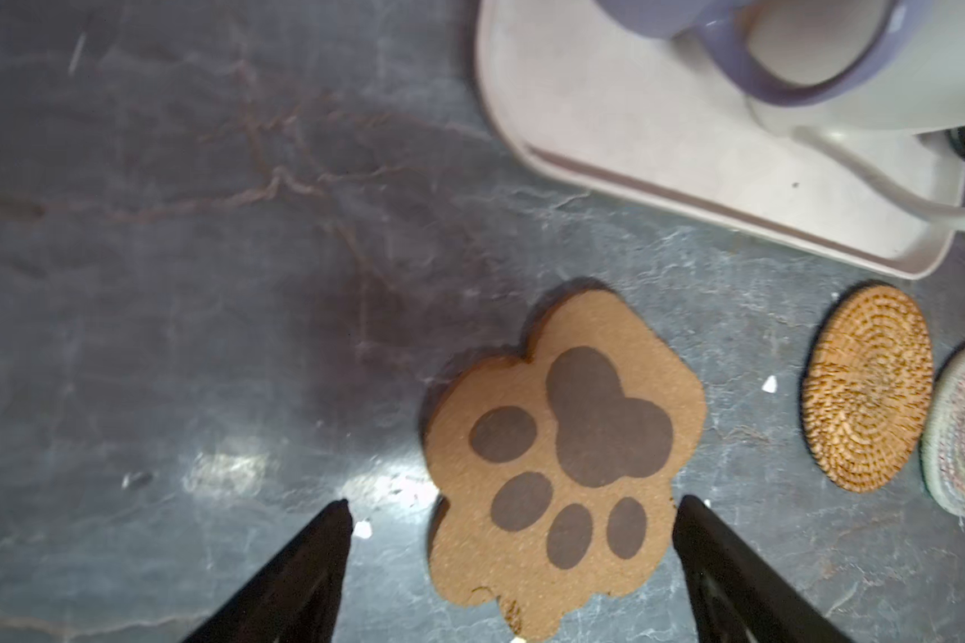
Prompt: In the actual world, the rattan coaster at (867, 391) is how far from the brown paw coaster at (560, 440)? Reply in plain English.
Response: The direct distance between the rattan coaster at (867, 391) and the brown paw coaster at (560, 440) works out to 185 millimeters.

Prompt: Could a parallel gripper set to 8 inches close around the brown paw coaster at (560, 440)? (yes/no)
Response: Yes

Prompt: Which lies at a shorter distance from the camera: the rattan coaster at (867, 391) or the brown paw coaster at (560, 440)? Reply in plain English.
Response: Between the rattan coaster at (867, 391) and the brown paw coaster at (560, 440), the one closer to the camera is the brown paw coaster.

